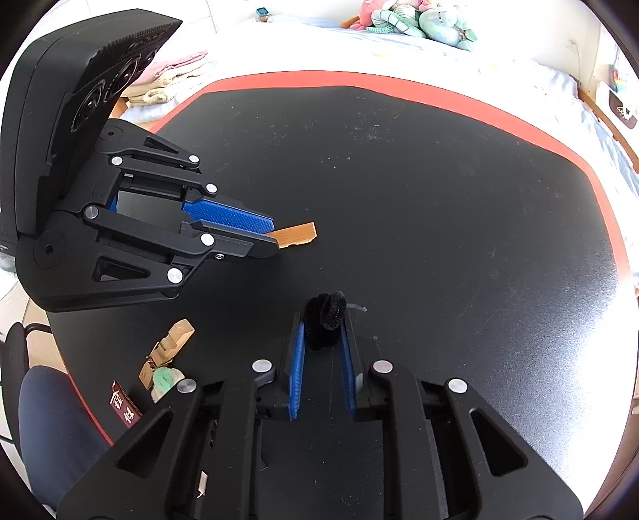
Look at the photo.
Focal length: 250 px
sensor-to-pixel (123,321) distance	14.3 cm.
pixel (123,321)–pixel (392,265) distance	20.2 cm.
pixel (190,213) z distance from camera	12.2 cm.
distance from camera to pixel (392,265)	14.2 cm.
depth at pixel (422,95)	24.6 cm.
farther from camera (pixel (229,156) vs pixel (292,466))	Pixel (229,156).
